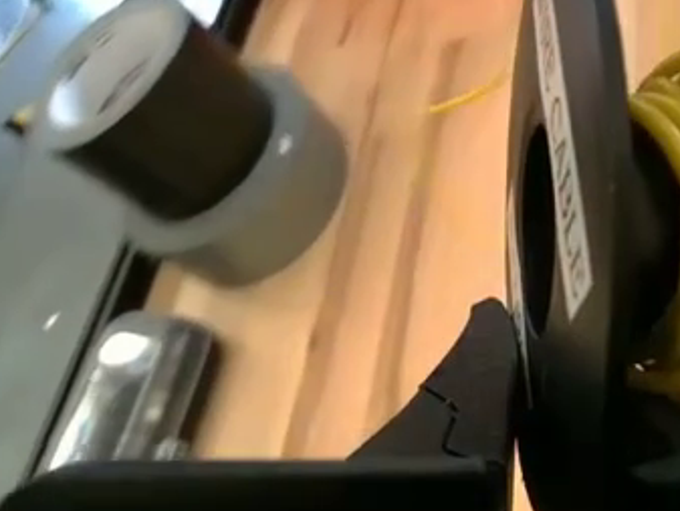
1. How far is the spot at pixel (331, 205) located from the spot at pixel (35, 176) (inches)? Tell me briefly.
About 92 inches.
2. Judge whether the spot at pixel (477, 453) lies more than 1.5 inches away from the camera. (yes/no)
Yes.
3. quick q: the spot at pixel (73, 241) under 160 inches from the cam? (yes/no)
Yes.
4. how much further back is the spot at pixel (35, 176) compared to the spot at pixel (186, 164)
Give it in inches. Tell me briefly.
I'd say 83 inches.
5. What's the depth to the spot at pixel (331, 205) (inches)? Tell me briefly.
Depth: 16 inches.
